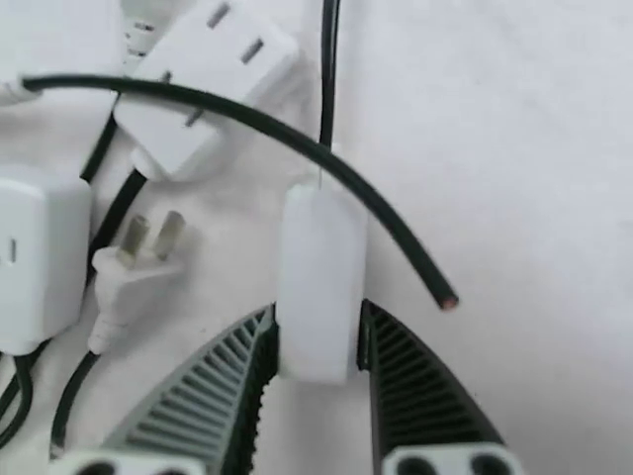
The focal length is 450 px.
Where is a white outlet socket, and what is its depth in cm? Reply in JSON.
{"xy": [318, 277], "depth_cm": 11.5}
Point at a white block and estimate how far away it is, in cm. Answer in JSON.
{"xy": [41, 257], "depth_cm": 13.2}
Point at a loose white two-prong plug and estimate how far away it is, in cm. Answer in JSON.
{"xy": [134, 265], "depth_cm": 13.1}
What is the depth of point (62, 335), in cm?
15.4
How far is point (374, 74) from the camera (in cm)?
11.6
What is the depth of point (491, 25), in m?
0.112
